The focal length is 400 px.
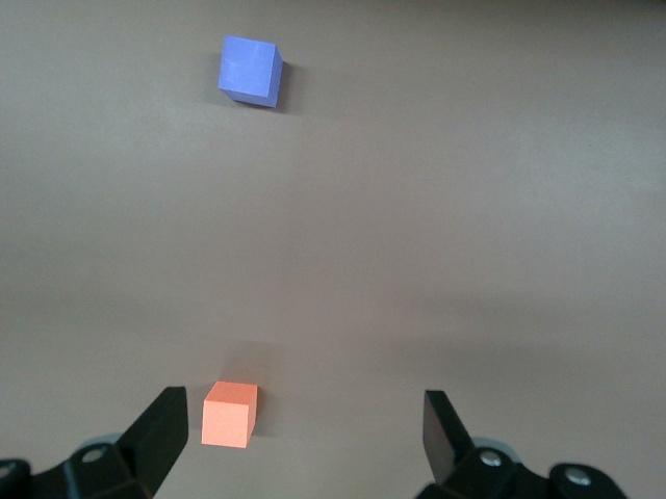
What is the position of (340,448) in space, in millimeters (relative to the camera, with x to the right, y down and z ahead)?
(8, 295, 599)

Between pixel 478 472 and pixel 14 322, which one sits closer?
pixel 478 472

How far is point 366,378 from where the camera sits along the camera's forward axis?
1.909 feet

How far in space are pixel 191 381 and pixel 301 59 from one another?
0.471 metres

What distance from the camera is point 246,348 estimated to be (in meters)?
0.575

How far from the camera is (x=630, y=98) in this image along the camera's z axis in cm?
52.4

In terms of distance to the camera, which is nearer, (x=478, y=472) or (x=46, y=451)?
(x=478, y=472)

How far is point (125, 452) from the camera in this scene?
114 millimetres

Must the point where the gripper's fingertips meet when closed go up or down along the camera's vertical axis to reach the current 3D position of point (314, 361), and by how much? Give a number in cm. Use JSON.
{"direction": "down", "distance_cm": 9.9}

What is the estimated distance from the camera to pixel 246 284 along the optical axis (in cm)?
56.1

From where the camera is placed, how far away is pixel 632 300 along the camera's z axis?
564 millimetres

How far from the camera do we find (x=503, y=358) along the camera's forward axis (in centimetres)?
57.7

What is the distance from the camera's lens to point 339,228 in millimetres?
550

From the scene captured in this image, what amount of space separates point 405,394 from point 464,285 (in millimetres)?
181

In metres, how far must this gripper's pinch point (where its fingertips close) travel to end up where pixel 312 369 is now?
0.432

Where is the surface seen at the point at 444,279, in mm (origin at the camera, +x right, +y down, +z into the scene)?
(152, 39, 560)

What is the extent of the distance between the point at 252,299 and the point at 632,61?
0.593 meters

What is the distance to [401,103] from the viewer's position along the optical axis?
52.5cm

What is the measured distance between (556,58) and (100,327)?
2.363ft

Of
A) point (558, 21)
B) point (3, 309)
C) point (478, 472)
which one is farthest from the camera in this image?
point (3, 309)

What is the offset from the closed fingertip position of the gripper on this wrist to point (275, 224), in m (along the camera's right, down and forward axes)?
(-0.071, -0.097, 0.385)

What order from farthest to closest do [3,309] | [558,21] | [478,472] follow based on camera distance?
1. [3,309]
2. [558,21]
3. [478,472]

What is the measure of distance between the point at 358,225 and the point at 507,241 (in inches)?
8.12

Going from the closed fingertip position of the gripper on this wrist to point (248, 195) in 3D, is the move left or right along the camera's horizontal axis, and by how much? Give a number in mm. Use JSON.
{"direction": "left", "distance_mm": 107}

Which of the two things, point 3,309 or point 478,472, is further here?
point 3,309

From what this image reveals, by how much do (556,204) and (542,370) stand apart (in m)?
0.240

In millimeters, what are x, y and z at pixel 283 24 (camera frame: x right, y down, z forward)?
(-67, -290, 511)
